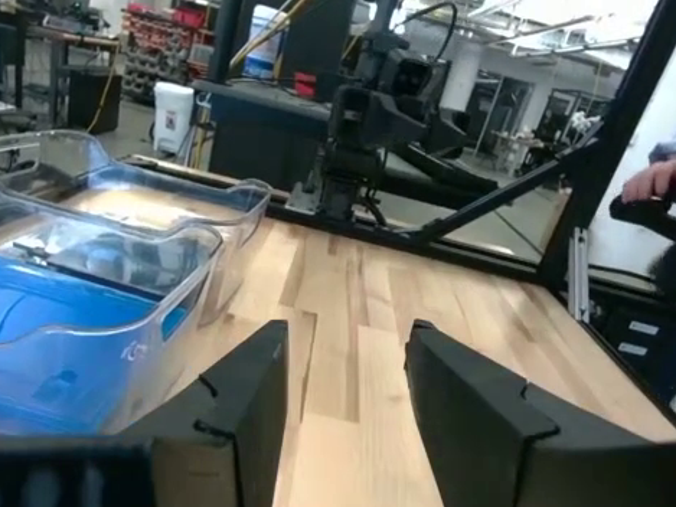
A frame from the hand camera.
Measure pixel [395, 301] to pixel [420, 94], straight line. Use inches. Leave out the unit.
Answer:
9.6
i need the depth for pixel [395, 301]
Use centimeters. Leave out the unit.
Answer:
50.4
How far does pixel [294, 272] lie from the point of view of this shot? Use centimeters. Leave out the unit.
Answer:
49.5
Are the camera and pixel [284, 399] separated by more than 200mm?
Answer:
No.
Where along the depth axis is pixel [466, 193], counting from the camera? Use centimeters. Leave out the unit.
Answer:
75.0
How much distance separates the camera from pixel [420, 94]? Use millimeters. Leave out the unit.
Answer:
549
